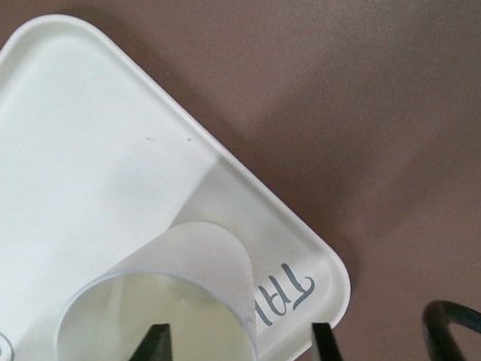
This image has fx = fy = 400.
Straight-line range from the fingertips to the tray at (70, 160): 13.2 centimeters.
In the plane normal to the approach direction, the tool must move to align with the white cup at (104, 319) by 5.9 centimeters to the left and 0.5 centimeters up.
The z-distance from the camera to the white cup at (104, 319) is 17.1 centimeters.
